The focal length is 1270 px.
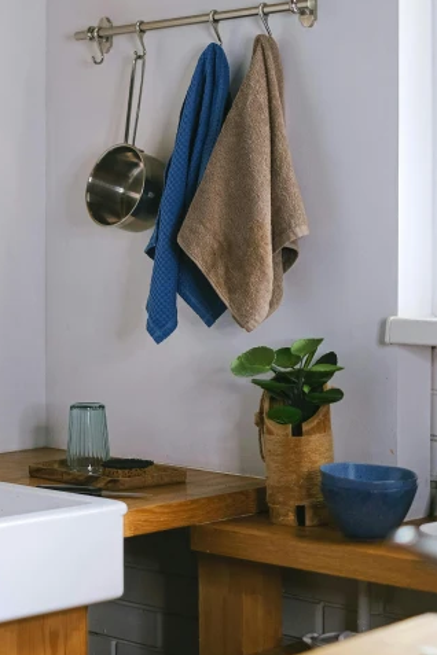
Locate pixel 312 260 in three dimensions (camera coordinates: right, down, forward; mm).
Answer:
(165, -118, 2234)

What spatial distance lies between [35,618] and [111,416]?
0.79m

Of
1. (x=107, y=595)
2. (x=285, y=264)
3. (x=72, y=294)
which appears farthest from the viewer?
(x=72, y=294)

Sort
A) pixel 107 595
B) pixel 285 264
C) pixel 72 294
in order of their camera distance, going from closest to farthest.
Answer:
1. pixel 107 595
2. pixel 285 264
3. pixel 72 294

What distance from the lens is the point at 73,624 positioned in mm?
1881

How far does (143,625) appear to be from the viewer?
8.44ft

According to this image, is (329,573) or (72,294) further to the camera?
(72,294)

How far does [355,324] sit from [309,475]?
0.28 m

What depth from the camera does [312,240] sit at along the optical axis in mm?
2232

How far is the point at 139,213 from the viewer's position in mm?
2403

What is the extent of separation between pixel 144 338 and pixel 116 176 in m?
0.32

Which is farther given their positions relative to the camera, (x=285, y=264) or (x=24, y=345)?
(x=24, y=345)

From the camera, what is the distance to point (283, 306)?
2282 mm

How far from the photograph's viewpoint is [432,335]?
206 centimetres

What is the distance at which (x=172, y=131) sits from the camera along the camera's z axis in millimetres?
2451

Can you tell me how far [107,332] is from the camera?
2.59 meters

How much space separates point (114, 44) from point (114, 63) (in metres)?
0.04

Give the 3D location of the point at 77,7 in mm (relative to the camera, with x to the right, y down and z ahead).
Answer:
(-293, -667, 2619)

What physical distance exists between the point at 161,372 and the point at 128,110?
0.52 metres

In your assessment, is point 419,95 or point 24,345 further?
point 24,345

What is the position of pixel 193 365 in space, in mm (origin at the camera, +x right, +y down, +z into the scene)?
(-48, 73, 2423)

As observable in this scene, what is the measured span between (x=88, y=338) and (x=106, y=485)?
0.52 metres

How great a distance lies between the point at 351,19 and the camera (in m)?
2.15
